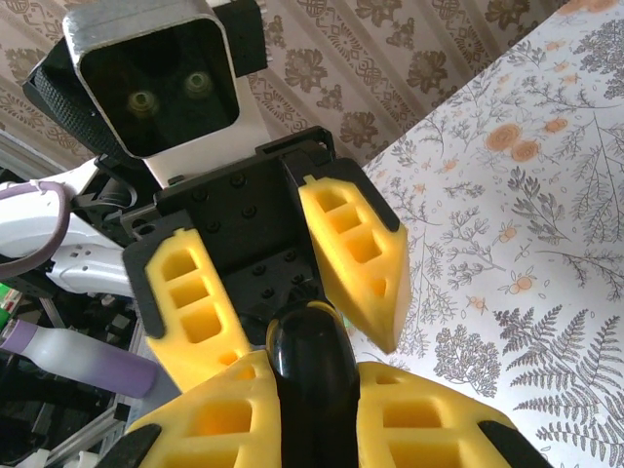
<question>Does the point at (x=395, y=120) appear deeper in the image than the point at (x=174, y=438)? (Y/N)</question>
<answer>Y</answer>
<question>Guess how far the point at (x=404, y=300) is from the lens. [meters] Roughly is fine.</question>
<answer>0.12 metres</answer>
<question>Let me check the distance from the point at (x=500, y=155) to the point at (x=398, y=365). [meters] Roughly is fine.</question>
<answer>0.26 metres</answer>
<question>From the camera, how far is the point at (x=366, y=390)? [meters] Roughly is fine.</question>
<answer>0.07 metres</answer>
